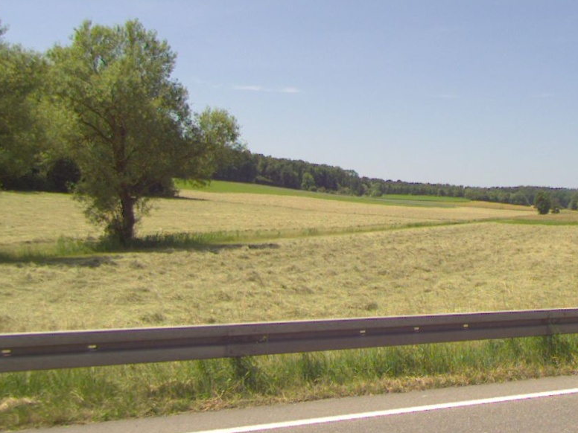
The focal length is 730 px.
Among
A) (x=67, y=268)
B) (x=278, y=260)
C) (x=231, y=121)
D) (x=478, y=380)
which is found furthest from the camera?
(x=231, y=121)

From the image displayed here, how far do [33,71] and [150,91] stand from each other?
1785cm

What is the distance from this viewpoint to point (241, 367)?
6.95m

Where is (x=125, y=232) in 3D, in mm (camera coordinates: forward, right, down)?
(48523, -10402, 1038)

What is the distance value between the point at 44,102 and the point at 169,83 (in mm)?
8266

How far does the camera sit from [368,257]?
42.7m

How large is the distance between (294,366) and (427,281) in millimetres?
23076

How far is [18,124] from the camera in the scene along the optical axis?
37667mm

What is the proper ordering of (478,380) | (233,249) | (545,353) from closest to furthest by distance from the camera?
1. (478,380)
2. (545,353)
3. (233,249)

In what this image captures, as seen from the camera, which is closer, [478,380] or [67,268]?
[478,380]

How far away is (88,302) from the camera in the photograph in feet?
74.2

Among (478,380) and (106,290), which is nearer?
(478,380)

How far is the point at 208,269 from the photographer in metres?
32.2

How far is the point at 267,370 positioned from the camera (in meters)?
8.49

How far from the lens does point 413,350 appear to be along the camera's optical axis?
30.8ft

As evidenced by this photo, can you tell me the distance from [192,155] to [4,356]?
1862 inches

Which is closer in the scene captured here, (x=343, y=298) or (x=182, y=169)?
(x=343, y=298)

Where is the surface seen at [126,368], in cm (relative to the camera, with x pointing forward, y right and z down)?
(830, -178, 163)

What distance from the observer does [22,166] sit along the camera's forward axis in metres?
37.7

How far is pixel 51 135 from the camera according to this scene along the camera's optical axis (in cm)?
3782

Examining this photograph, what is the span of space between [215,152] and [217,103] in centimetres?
316

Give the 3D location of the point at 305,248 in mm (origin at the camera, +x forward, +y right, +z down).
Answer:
(47318, 1158, 1990)

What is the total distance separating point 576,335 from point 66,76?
1529 inches
